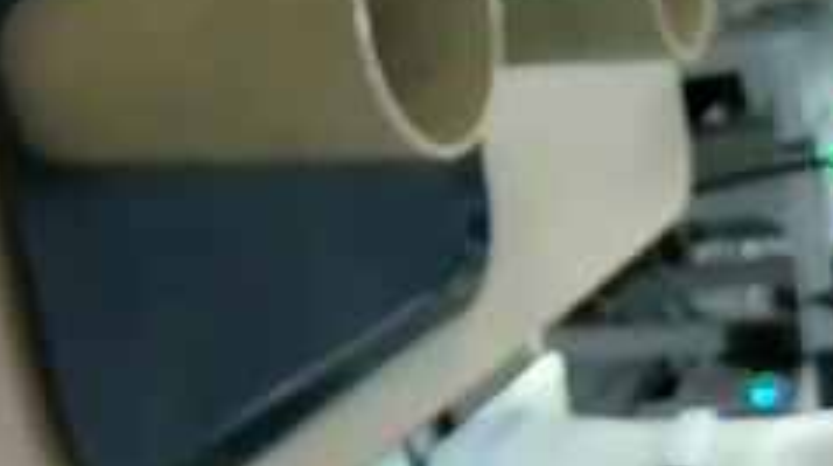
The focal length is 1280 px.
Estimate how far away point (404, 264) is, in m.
0.65
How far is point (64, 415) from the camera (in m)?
0.43
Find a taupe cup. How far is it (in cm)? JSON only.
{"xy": [330, 33], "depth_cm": 34.8}
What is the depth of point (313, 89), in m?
0.36
